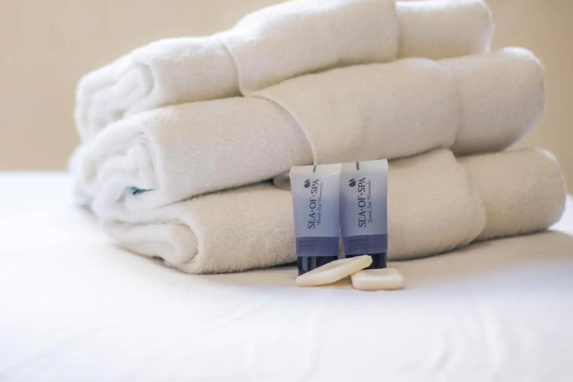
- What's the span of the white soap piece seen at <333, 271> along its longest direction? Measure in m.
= 0.054
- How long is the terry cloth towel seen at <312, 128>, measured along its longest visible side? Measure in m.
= 0.352
